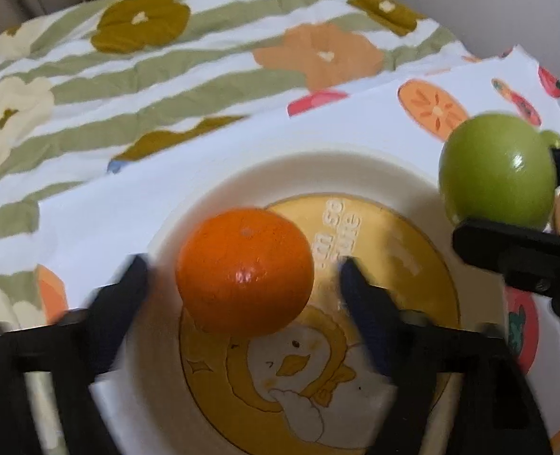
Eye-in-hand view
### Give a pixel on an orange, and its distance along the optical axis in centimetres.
(244, 271), 10.9 centimeters

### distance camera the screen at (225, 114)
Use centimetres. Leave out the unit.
Not in frame.

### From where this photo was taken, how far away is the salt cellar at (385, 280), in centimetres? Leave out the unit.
Not in view.

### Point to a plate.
(199, 195)

